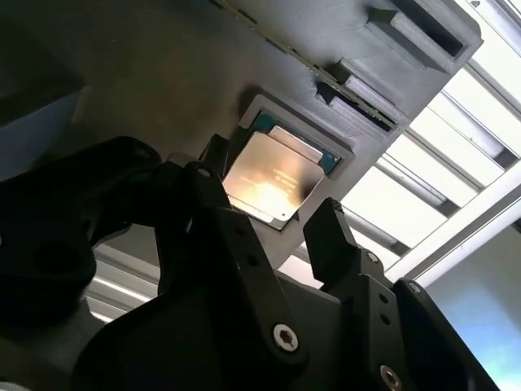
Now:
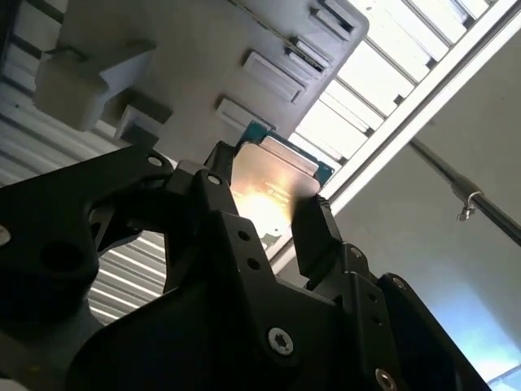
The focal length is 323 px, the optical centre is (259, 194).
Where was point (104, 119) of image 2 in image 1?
hidden
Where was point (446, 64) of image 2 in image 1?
out of view
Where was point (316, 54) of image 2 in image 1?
[381, 98]
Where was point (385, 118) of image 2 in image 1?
[480, 189]
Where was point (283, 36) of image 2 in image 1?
[315, 63]
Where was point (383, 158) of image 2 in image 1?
[468, 245]
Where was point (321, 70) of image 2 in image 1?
[389, 128]
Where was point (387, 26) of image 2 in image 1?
[509, 37]
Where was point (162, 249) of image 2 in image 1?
hidden
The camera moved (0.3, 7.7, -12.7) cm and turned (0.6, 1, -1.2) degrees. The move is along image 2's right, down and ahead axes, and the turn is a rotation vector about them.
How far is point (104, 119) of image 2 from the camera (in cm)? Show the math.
Same point in image 1: hidden, so can't triangulate
Estimated depth ~ 31.1 cm
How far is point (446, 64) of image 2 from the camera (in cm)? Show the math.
Same point in image 1: out of view, so can't triangulate
Estimated depth ~ 29.2 cm
